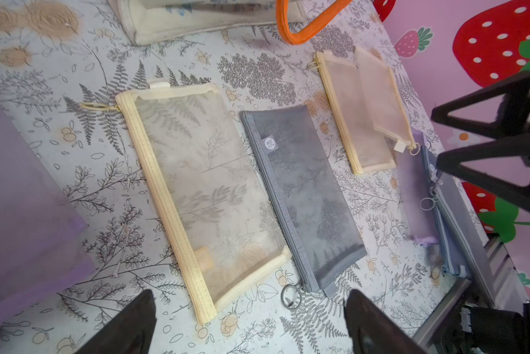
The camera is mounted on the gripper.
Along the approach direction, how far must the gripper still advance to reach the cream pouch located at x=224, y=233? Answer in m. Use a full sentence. In the pointing direction, the distance still to close between the jaws and the cream pouch located at x=224, y=233 is 0.119 m.
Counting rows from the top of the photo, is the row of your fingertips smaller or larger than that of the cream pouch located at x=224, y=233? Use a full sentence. The row number is larger for the fingertips.
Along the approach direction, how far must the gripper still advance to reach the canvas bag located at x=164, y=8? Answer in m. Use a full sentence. In the pointing direction, the distance still to close between the jaws and the canvas bag located at x=164, y=8 is 0.262 m.
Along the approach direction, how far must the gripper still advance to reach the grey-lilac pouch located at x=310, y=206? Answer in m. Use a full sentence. In the pointing direction, the distance still to close between the jaws and the grey-lilac pouch located at x=310, y=206 is 0.184 m.
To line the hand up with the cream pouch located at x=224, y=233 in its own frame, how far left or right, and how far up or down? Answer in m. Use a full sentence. The in-plane displacement from the gripper axis to the cream pouch located at x=224, y=233 amounts to 0.033 m left and 0.070 m down.
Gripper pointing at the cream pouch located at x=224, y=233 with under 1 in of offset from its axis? No.
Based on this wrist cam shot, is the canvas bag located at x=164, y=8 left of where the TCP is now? Yes.
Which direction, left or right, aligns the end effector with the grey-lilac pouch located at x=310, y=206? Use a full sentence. Relative to the end effector, the grey-lilac pouch located at x=310, y=206 falls on the right.
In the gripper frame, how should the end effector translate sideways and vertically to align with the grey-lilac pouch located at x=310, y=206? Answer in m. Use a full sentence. In the gripper's own frame, pointing the fingers straight at the grey-lilac pouch located at x=310, y=206 calls for a shift of 0.079 m right and 0.081 m down.
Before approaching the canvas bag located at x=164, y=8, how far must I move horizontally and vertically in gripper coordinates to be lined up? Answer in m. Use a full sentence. The in-plane displacement from the gripper axis to the canvas bag located at x=164, y=8 amounts to 0.111 m left and 0.142 m up.
